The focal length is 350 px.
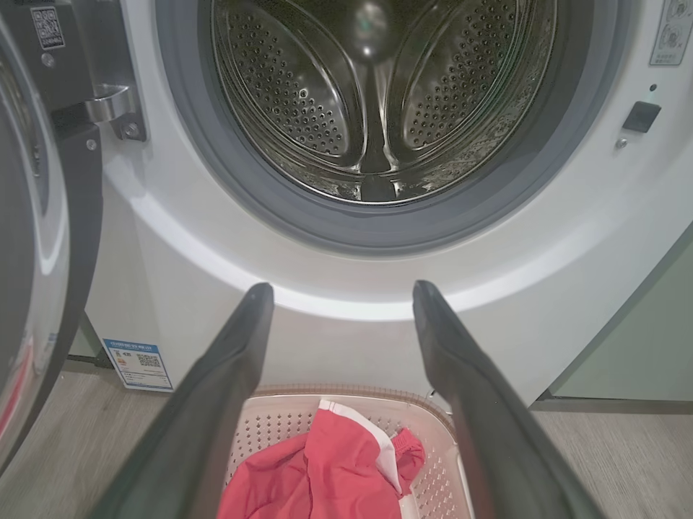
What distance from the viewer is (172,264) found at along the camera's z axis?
1.182 ft

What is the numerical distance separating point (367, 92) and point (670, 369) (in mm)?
641

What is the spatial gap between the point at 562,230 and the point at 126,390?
0.649 meters

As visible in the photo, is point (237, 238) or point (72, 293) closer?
point (72, 293)

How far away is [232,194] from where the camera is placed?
0.332 meters

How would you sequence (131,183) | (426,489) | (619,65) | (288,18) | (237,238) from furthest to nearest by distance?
1. (288,18)
2. (426,489)
3. (237,238)
4. (131,183)
5. (619,65)

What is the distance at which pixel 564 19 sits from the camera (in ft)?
0.833

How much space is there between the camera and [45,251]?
0.152 meters

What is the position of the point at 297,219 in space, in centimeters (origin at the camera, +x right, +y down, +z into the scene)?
(-4.8, -3.9, 35.0)

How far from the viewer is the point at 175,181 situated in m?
0.325

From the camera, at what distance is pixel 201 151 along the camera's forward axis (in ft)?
1.008

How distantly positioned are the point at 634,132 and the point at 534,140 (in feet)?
0.261

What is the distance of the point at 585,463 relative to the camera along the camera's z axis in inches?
21.36

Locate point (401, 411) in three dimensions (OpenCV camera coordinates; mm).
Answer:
(69, 192, 434)

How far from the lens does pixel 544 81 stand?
0.290 m

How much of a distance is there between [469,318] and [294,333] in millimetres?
205

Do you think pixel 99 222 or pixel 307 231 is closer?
pixel 99 222

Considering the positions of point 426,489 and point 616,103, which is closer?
point 616,103

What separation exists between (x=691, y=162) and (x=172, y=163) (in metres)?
0.443

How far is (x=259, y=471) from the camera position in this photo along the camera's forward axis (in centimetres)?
42.0

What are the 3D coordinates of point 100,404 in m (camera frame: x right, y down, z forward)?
(-0.381, 0.224, 0.532)

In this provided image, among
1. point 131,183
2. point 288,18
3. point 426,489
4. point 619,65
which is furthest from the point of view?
point 288,18

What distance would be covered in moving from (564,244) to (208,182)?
1.145 feet
